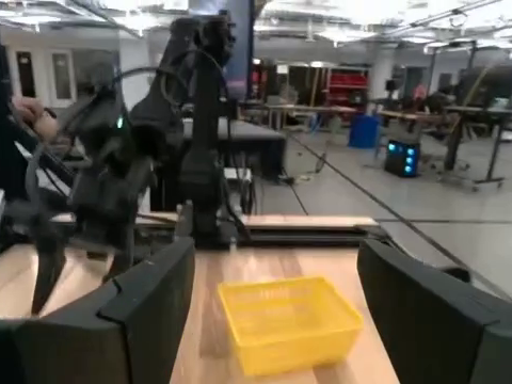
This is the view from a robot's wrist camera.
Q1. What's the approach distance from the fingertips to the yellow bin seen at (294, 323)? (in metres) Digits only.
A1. 0.287

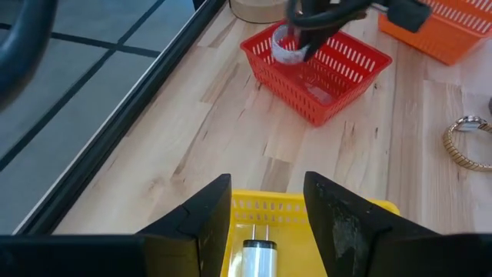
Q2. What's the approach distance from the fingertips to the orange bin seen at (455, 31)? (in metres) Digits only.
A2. 0.235

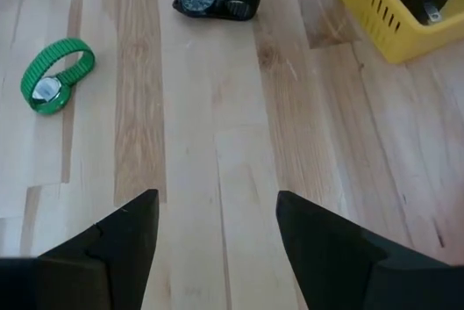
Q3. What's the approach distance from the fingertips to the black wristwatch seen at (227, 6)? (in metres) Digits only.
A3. 0.189

